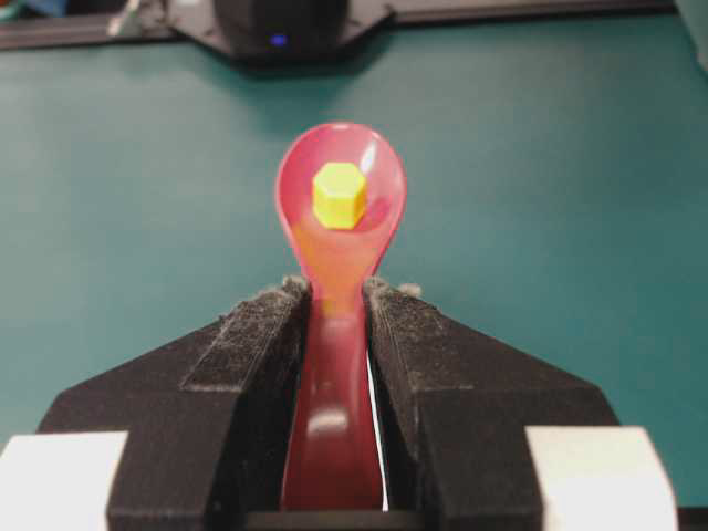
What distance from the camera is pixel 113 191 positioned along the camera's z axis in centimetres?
51.8

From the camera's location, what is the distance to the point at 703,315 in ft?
1.457

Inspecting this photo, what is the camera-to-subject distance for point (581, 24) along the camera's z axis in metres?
0.655

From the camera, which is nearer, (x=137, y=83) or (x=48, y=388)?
(x=48, y=388)

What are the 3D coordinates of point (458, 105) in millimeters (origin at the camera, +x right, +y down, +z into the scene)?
(88, -137, 580)

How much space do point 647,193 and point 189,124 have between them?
1.140ft

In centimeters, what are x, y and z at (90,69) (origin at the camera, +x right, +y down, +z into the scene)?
(-22.0, -17.5, 60.9)

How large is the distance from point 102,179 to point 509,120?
314mm

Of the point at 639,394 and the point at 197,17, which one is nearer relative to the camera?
the point at 639,394

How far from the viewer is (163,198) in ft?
1.685

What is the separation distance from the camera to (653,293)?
1.497 feet

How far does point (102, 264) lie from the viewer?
476mm

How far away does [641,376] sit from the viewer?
417 mm

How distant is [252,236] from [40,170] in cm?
17.6

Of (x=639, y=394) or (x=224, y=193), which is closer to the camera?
(x=639, y=394)

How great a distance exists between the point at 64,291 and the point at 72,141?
0.489ft

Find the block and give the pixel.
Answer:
(337, 196)

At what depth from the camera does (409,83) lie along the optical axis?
0.598 meters
